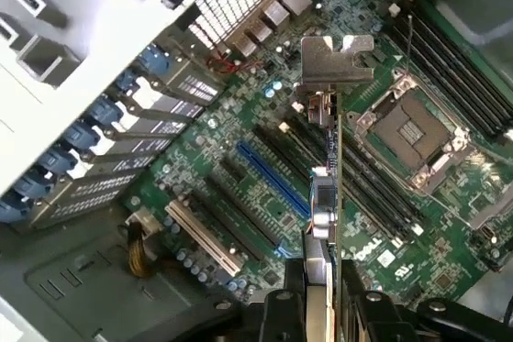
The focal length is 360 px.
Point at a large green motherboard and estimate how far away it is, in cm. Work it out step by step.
Position in the image: (437, 256)
Edges: (242, 72), (471, 285)
Apparent size = sqrt((471 - 242)^2 + (285 - 72)^2) = 313 px
Physical size ≈ 28.3 cm
Depth = focal length * physical size / apparent size = 360 * 28.3 / 313 = 32.5 cm
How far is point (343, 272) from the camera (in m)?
0.132
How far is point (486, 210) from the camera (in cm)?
27.2
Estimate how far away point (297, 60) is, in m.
0.319
